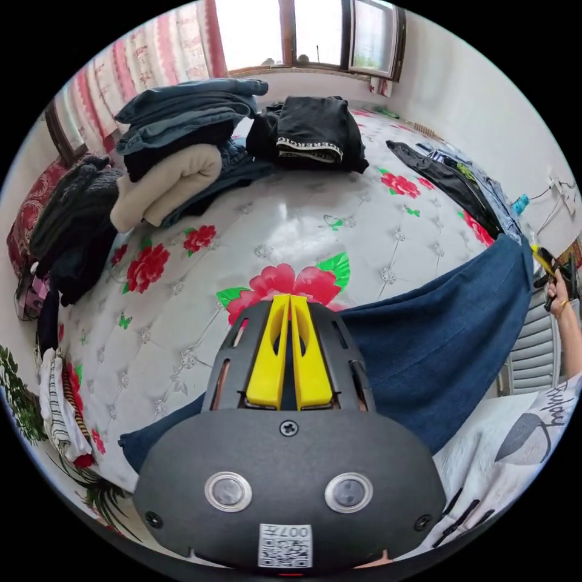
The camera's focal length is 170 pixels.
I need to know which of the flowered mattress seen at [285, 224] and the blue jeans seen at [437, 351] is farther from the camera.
the flowered mattress
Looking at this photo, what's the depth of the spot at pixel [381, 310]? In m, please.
0.250 meters
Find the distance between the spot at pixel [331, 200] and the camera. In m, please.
0.371 meters
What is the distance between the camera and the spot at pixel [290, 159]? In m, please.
0.351 meters
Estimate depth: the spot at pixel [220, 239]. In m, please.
0.336 meters
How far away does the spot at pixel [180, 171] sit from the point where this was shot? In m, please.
0.260 meters
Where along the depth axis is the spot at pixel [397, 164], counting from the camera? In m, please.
0.479 meters
